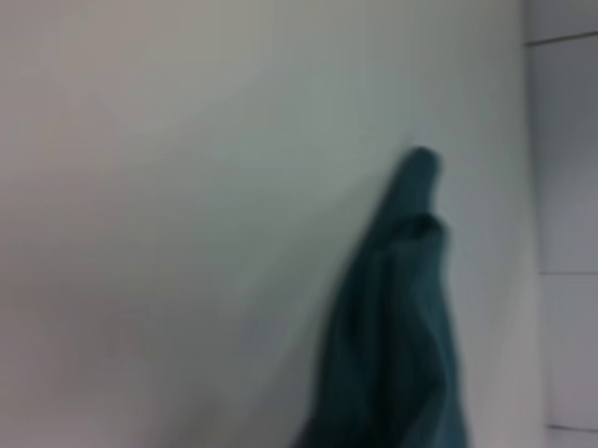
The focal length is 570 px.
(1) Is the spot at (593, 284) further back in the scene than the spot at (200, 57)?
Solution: Yep.
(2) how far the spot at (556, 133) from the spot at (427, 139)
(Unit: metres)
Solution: 0.609 metres.
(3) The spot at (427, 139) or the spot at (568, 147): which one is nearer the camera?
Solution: The spot at (427, 139).
